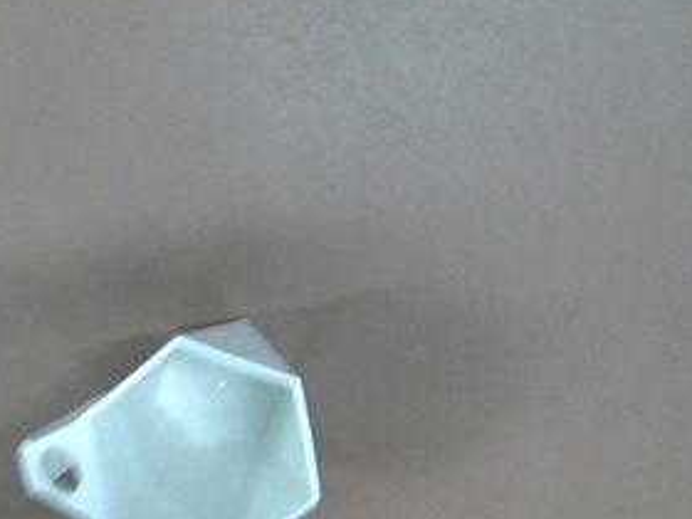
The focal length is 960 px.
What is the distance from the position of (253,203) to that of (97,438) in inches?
4.84

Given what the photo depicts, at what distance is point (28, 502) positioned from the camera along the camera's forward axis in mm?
424

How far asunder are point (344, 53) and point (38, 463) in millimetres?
207

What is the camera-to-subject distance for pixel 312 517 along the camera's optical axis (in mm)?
431

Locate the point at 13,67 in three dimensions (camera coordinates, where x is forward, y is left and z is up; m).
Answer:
(0.403, 0.141, 0.081)

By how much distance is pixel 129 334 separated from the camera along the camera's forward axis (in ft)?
1.371

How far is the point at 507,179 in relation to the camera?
41.8cm

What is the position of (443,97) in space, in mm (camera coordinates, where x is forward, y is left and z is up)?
(413, -41, 68)

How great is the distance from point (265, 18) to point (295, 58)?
20mm

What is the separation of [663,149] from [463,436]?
0.151 m

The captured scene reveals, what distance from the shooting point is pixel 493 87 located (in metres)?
0.414

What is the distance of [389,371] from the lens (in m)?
0.425

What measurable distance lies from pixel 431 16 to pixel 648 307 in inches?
6.22

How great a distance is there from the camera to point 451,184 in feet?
1.370

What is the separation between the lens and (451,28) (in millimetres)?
410

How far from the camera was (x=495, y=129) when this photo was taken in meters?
0.416

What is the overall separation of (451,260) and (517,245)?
0.030m

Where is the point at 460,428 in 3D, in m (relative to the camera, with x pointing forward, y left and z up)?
(0.430, -0.051, -0.077)
